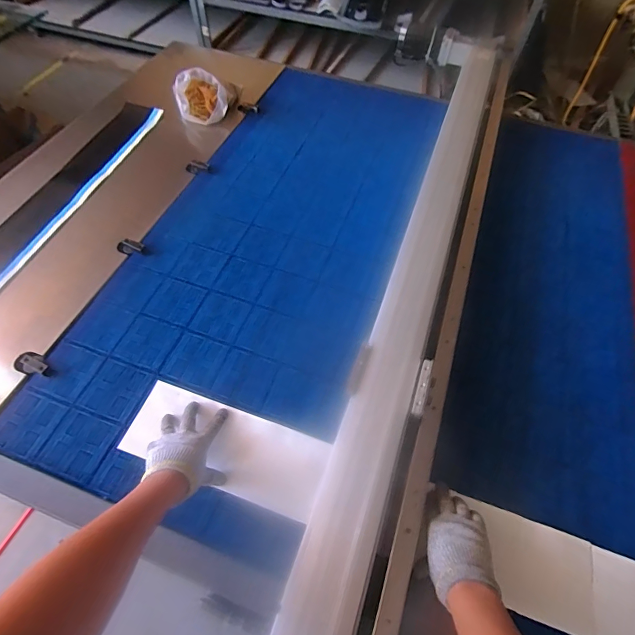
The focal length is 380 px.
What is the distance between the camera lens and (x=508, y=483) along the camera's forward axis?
2.042 feet

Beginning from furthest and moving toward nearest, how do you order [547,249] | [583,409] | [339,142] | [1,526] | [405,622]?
[1,526], [339,142], [547,249], [405,622], [583,409]

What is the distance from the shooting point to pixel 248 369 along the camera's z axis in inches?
27.49

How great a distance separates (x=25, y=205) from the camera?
917 mm

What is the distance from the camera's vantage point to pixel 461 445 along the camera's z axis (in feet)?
2.19

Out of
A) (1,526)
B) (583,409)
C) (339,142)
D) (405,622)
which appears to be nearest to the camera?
(583,409)

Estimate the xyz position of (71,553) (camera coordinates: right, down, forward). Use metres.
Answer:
(-0.225, 0.215, 0.346)

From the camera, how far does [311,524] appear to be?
48.9 cm

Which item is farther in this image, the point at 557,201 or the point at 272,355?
the point at 557,201

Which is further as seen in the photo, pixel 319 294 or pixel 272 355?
pixel 319 294

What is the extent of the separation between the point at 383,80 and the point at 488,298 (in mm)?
2265

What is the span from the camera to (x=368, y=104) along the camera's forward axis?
124.0cm

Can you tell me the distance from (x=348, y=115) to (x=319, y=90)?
16.2 centimetres

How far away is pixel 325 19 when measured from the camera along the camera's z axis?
2.29 metres

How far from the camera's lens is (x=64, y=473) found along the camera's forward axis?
58.9 centimetres

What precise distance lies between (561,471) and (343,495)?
0.37 metres

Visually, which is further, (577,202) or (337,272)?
(577,202)

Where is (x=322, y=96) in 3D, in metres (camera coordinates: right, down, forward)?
(0.018, -0.721, 1.238)

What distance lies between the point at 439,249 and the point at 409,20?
84.19 inches

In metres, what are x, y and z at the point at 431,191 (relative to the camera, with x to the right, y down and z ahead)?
(0.243, -0.267, 0.808)

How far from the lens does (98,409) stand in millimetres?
652

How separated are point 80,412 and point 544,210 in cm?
111.1

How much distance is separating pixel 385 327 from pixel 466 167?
49.3 centimetres
